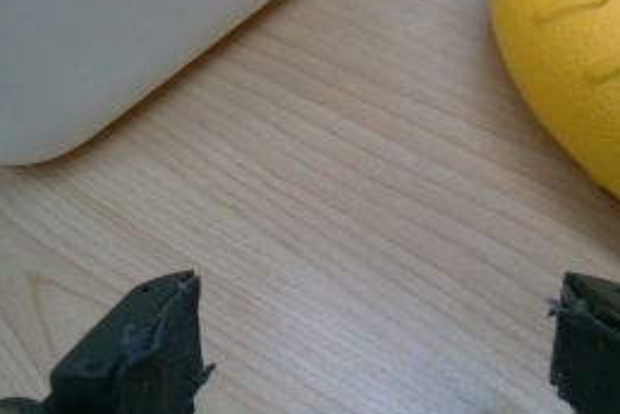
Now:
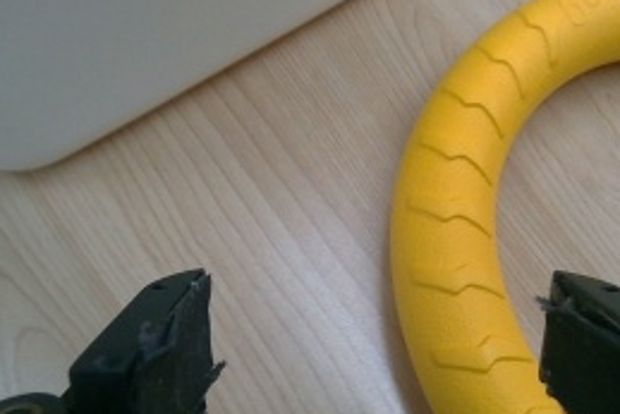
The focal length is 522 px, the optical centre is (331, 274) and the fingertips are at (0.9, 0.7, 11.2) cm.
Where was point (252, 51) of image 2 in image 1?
[269, 1]
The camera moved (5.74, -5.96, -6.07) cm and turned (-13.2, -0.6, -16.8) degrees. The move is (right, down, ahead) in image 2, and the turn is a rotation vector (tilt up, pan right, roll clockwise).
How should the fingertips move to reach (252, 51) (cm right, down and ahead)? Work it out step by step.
Same point in image 1: (269, 1)
Lens distortion: small
With the camera's turn undone = (269, 1) rotated by (13.2, 0.6, 16.8) degrees = (379, -182)
Disparity in y = -182 - 51 = -233 px
Pixels from centre = -182 - 274 = -456 px
Depth = (focal length * move down - pixels from centre * move ahead) / disparity = (522 * (-5.96) - (-456) * (-6.07)) / (-233) = (-3111.12 - 2767.92) / (-233) = -5879.04 / (-233) = 25.2 cm
Right of the camera = (x - centre x) * depth / focal length = (252 - 331) * 25.2 / 522 = -3.8 cm
Down from the camera = (y - centre y) * depth / focal length = (51 - 274) * 25.2 / 522 = -10.8 cm
Offset = (right, down, depth) - fingertips = (-3.8, -10.8, 25.2) - (0.9, 0.7, 11.2) = (-4.7, -11.5, 14.0) cm
Would closing now pinch that exact spot? no
